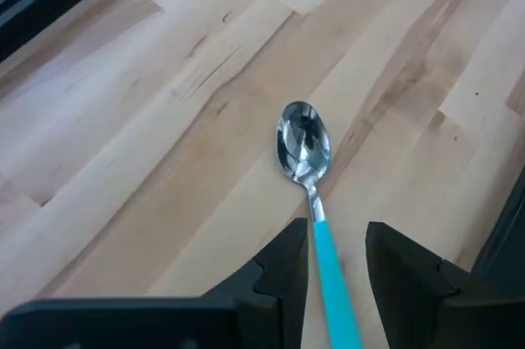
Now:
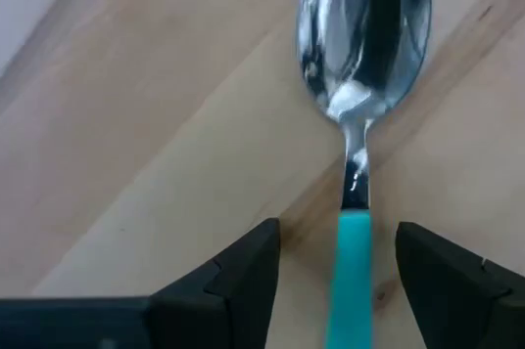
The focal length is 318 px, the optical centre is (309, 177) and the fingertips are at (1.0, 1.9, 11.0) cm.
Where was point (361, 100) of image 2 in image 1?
[308, 170]
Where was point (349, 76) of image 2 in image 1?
[300, 160]
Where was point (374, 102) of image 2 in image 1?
[314, 171]
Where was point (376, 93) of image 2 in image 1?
[313, 168]
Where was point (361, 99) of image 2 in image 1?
[308, 170]
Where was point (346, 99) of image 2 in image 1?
[301, 170]
